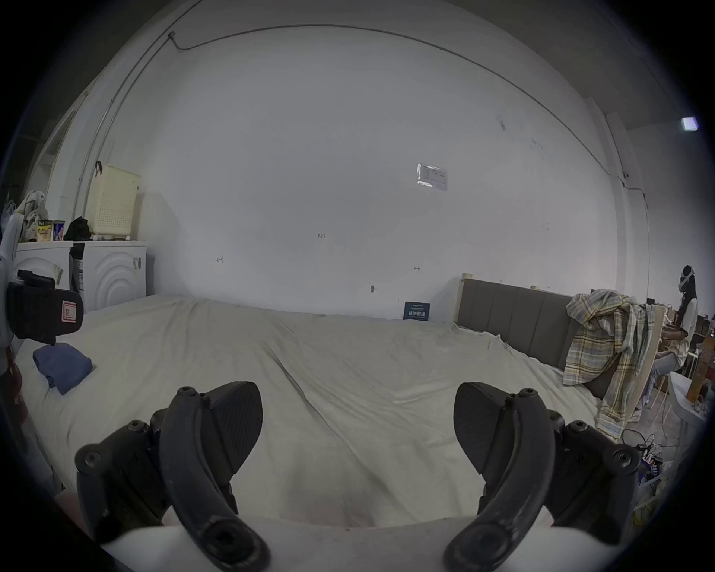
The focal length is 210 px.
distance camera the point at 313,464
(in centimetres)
About 25.8 cm.
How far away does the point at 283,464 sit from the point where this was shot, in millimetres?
244 mm.
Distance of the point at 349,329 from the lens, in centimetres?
About 96.7 cm from the camera.
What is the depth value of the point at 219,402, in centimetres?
6.4 cm, roughly.
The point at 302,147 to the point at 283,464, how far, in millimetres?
About 1467 mm, straight-line.
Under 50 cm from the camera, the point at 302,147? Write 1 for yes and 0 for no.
0
